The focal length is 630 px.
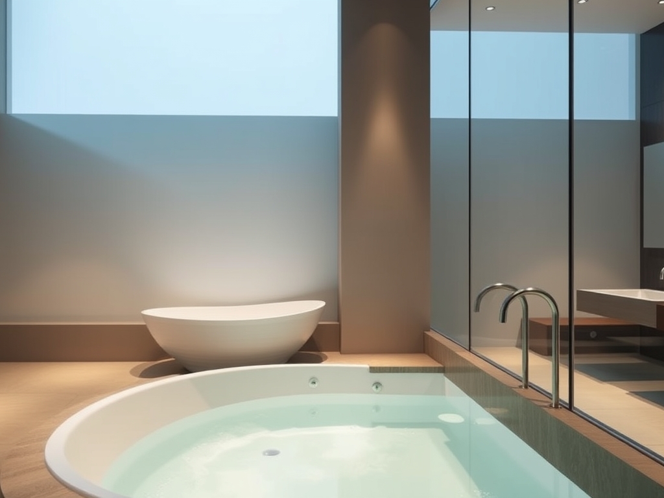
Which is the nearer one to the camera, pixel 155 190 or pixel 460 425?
pixel 460 425

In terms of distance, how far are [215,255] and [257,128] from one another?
38.5 inches

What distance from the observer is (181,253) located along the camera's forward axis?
455 cm

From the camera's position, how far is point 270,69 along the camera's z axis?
478 centimetres

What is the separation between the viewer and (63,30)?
4.65 m

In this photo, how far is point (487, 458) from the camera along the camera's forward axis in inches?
108

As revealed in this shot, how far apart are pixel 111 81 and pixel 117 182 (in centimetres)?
80

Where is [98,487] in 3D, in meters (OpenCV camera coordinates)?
(-0.69, 0.71, 1.85)

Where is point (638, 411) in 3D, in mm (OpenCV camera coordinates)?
(924, 490, 1908)

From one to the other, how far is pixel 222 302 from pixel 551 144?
2741 mm

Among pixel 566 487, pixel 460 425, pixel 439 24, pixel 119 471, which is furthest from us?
pixel 439 24

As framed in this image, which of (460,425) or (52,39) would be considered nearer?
(460,425)

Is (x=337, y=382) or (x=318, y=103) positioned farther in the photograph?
(x=318, y=103)

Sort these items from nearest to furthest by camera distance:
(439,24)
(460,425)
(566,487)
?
1. (566,487)
2. (460,425)
3. (439,24)

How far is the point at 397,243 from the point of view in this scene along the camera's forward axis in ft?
13.8

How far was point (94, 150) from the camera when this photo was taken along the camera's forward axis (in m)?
4.52

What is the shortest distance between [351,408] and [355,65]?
2223 mm

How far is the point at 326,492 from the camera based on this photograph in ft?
7.89

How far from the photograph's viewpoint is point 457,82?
3.81 meters

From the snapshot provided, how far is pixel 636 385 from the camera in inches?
75.3

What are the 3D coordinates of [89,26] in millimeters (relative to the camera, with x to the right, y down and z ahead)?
(-1815, -1668, 4670)

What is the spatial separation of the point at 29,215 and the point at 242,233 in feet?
5.05

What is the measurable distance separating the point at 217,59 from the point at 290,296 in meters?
1.88
